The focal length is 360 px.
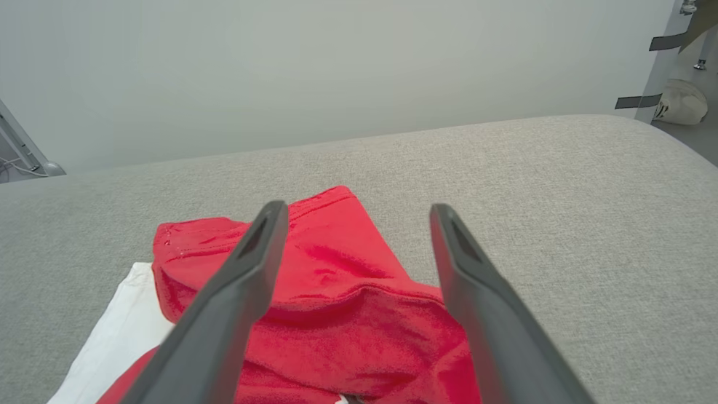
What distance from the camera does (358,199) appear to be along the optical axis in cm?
31.5

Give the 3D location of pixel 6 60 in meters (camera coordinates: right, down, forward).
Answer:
(-0.654, -0.261, 0.598)

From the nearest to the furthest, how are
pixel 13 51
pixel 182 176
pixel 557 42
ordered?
pixel 182 176
pixel 557 42
pixel 13 51

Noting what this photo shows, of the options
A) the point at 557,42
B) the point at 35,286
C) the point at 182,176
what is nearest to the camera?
the point at 35,286

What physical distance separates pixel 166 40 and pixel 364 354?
1.942 feet

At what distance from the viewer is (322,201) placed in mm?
303

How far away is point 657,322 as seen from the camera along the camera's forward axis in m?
0.226

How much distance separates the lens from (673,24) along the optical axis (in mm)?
487

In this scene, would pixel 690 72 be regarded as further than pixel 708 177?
Yes

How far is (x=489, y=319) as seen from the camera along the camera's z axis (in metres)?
0.077

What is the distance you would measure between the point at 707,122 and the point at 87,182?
1.549 metres

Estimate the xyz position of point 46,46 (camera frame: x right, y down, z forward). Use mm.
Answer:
(-550, -273, 574)

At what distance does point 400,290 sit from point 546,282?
0.135m

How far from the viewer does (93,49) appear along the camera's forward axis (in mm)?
571

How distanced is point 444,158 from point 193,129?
50.6 centimetres

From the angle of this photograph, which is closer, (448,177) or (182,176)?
(448,177)

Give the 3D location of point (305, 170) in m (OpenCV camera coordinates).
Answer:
(-0.059, -0.035, 0.394)

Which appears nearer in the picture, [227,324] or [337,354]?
[227,324]

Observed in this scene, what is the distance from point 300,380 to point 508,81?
53.6 centimetres

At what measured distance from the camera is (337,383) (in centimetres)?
18.6

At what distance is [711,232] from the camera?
276 mm

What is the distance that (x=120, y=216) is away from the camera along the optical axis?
0.363m

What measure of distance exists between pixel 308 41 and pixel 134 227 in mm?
365
